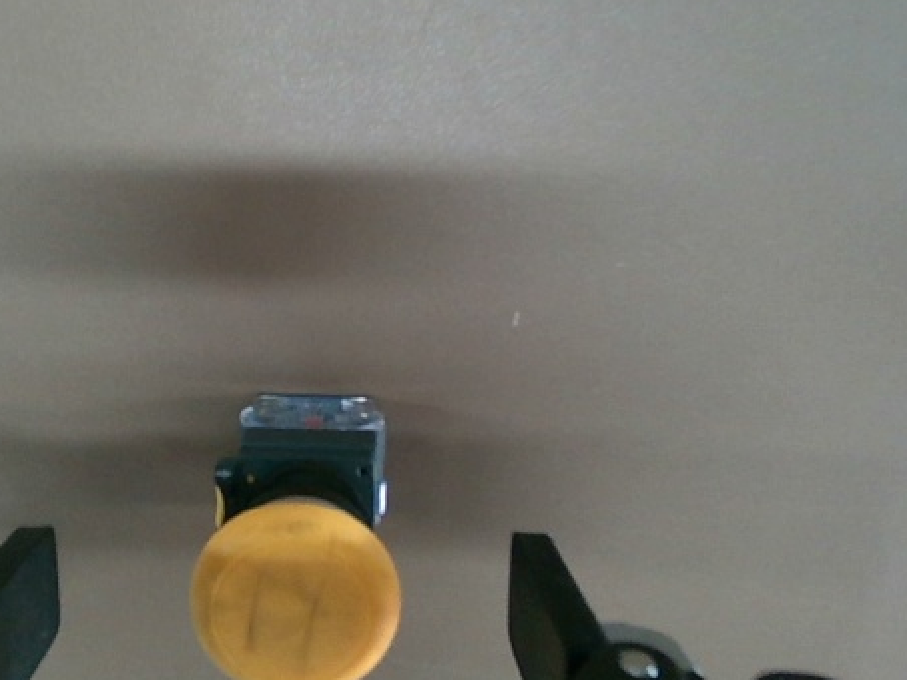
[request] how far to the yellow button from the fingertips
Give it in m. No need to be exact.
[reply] 0.03
